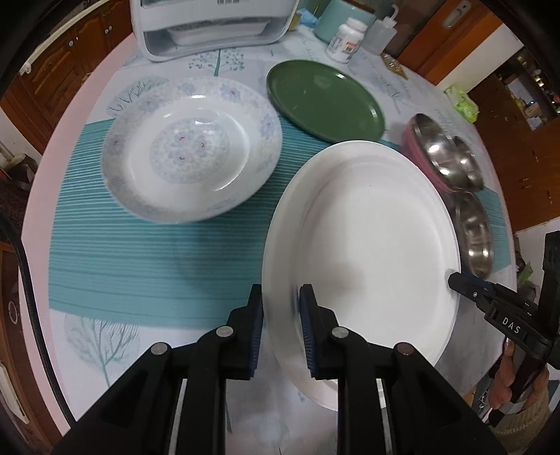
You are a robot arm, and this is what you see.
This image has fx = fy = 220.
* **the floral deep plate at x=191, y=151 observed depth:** 18.7 cm
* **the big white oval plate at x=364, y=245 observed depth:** 15.8 cm
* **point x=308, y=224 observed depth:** 13.9 cm
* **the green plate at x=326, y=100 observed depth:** 25.3 cm
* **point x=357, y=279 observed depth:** 15.3 cm
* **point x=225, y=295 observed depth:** 17.4 cm
